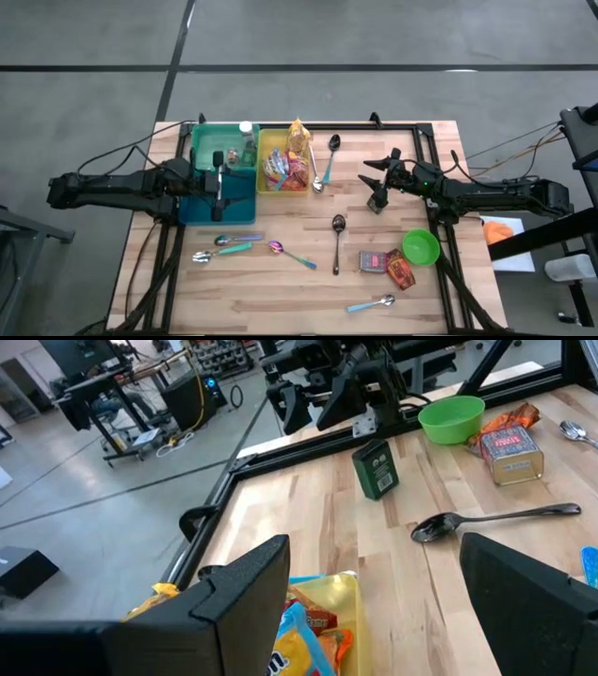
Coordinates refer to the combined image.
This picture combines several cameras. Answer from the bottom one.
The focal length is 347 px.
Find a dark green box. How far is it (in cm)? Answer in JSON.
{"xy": [375, 468], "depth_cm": 53.8}
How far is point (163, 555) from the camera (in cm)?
231.4
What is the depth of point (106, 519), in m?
3.137
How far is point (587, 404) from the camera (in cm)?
59.0
